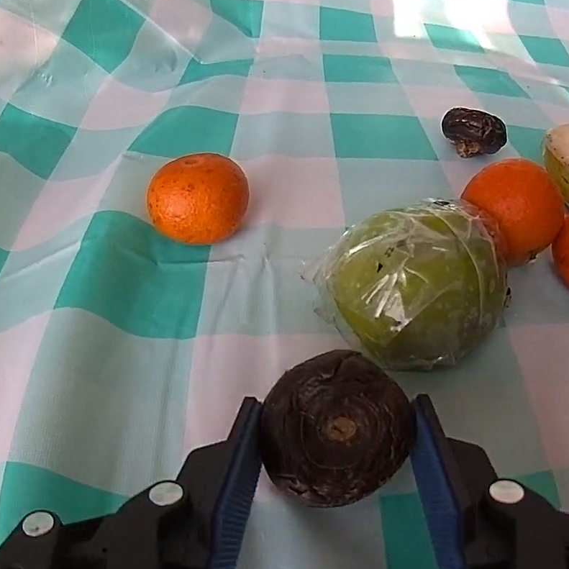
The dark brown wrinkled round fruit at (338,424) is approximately 0.038 meters in width.
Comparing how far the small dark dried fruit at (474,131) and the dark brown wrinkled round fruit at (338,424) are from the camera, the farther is the small dark dried fruit.
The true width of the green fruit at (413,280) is 0.062 meters.
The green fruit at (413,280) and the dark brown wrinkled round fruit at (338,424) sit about 0.049 meters from each other.
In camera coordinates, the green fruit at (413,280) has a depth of 0.131 meters.
